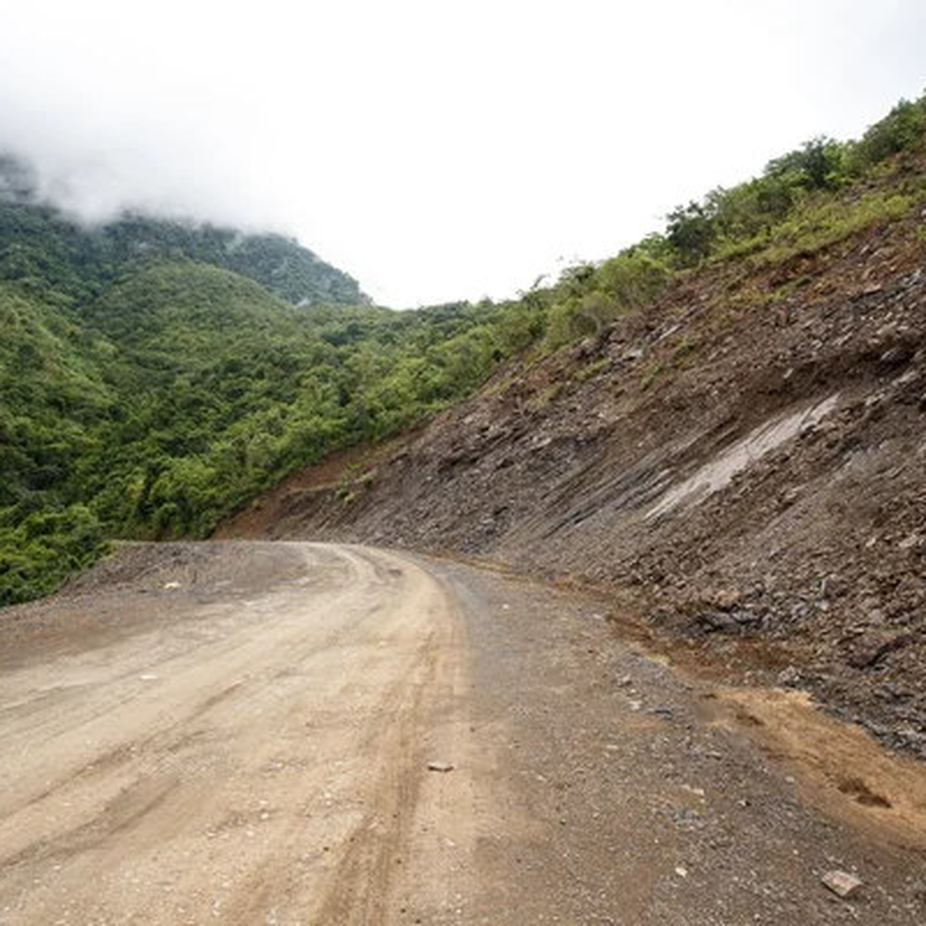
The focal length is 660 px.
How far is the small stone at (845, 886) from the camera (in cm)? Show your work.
Edge pixels: (822, 875), (860, 894)
Physical span ≈ 22.5 cm
Apparent span = √((860 − 822)² + (894 − 875)²) = 42 px
Depth = focal length × physical span ÷ apparent span = 660 × 22.5 ÷ 42 = 353.6 cm
